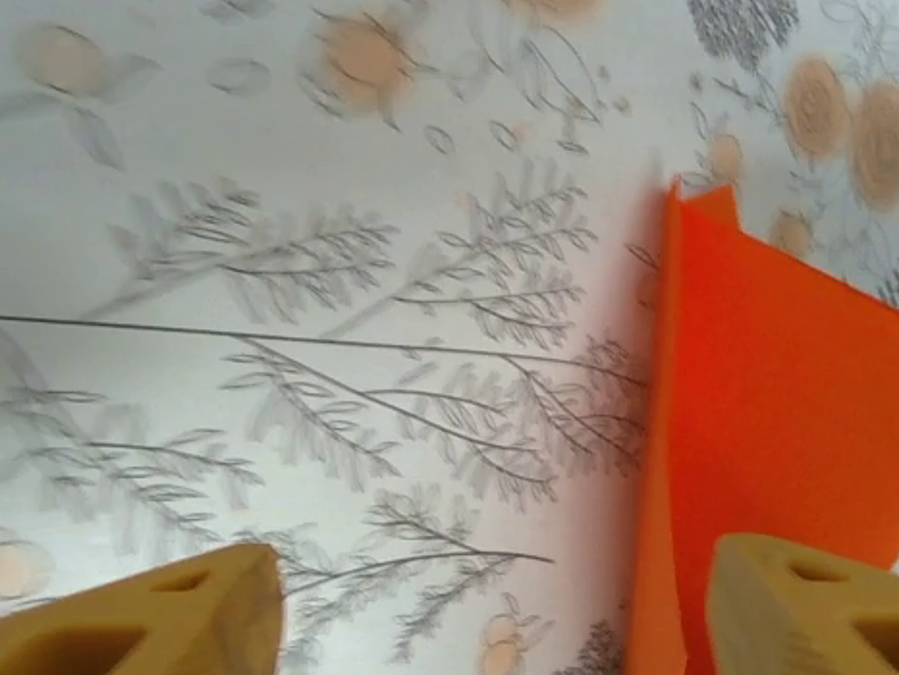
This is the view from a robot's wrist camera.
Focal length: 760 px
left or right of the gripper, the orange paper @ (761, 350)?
Right.
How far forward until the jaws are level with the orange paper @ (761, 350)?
0.091 meters.
